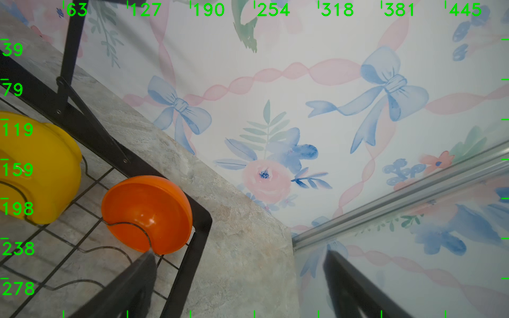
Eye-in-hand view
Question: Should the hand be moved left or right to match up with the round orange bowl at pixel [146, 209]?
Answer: left

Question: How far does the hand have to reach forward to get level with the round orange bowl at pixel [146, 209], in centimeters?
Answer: approximately 12.5 cm

